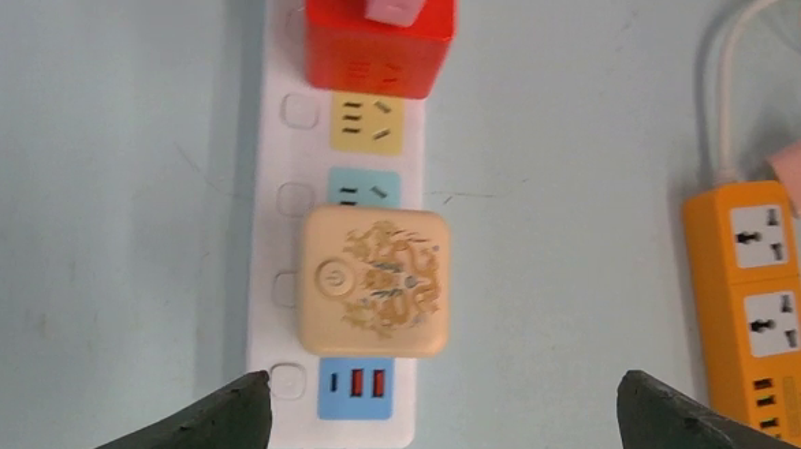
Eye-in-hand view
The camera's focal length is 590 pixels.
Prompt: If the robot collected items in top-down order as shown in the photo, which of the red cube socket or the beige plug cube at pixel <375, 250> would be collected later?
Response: the beige plug cube

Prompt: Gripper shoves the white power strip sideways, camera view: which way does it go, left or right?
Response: left

